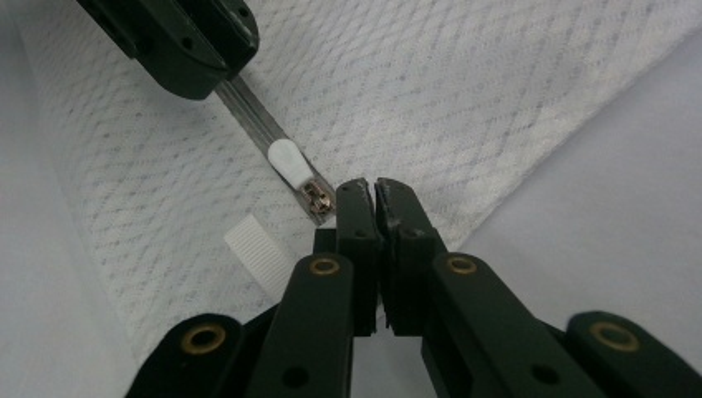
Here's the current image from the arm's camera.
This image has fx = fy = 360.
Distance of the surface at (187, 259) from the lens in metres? The distance from the camera to the surface at (187, 259) is 0.124 meters.
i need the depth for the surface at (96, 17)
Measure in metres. From the viewpoint of this photo, the surface at (96, 17) is 0.097 meters away.
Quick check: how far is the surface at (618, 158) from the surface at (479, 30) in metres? The direct distance between the surface at (618, 158) and the surface at (479, 30) works out to 0.064 meters.
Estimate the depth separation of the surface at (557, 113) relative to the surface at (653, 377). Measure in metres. The distance from the camera to the surface at (557, 113) exceeds that to the surface at (653, 377) by 0.066 meters.
